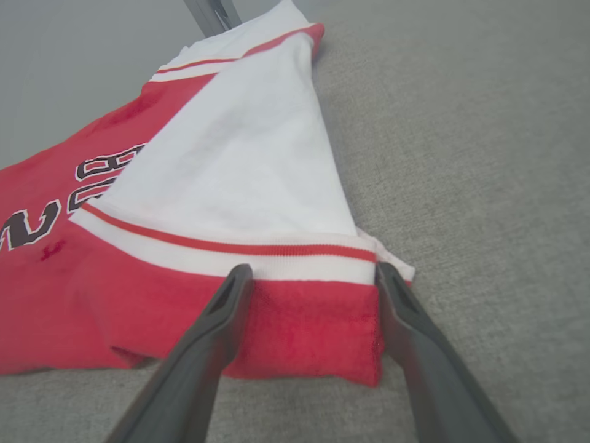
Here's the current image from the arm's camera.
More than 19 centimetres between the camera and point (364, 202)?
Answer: no
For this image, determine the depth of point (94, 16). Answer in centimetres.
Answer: 54.4 centimetres
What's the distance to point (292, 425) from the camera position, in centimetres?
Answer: 8.5 centimetres
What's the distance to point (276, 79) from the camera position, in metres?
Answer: 0.145 metres
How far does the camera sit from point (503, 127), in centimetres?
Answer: 11.6 centimetres
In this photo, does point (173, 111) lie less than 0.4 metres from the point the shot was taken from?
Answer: yes
